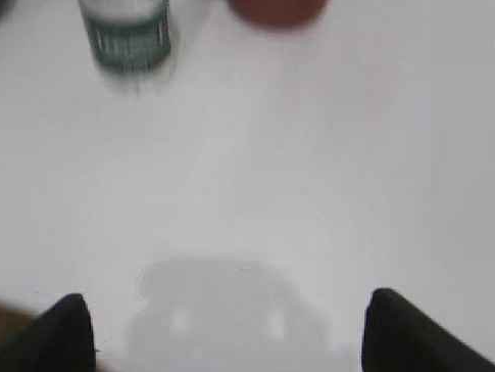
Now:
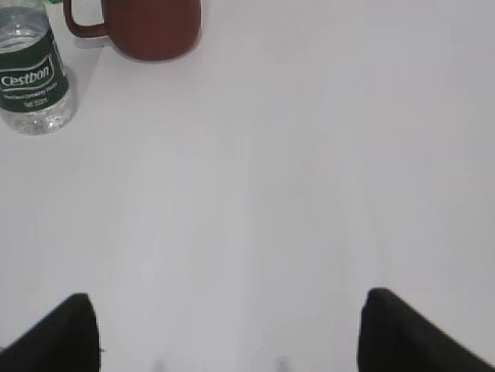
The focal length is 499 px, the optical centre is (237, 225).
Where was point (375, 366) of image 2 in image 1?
on the gripper
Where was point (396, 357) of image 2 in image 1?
on the gripper
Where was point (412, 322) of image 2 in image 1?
on the gripper
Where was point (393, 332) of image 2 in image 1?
on the gripper
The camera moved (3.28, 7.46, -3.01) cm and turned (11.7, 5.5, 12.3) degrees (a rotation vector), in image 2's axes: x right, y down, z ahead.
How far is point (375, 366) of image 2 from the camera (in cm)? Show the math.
Same point in image 1: it moves with the camera, so can't triangulate
Depth ≈ 10.9 cm
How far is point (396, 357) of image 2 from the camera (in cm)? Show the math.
Same point in image 1: it moves with the camera, so can't triangulate
Depth ≈ 9.7 cm
